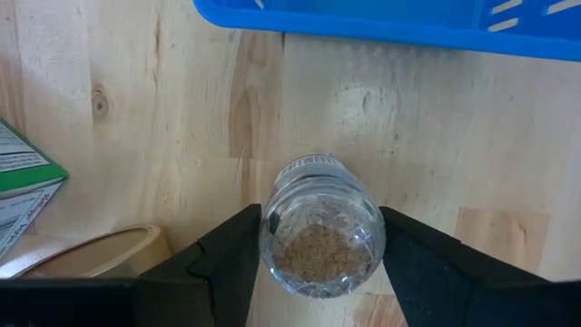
the spot at (61, 146) minus the spot at (286, 258) depth: 0.054 m
depth reading for the spot at (201, 310): 0.055 m
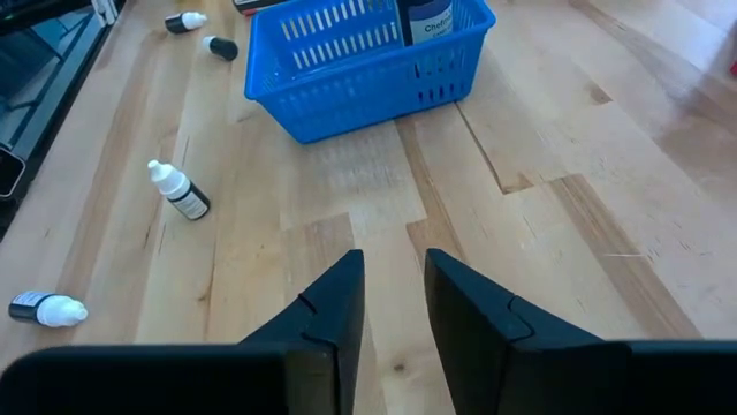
the spot at (36, 48) minus the spot at (712, 189) depth: 0.346 m
depth reading for the spot at (130, 281): 0.235 m
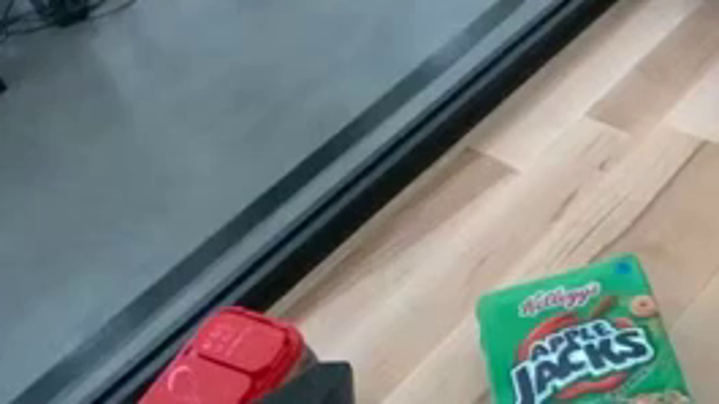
depth reading for the spot at (511, 364): 0.356 m
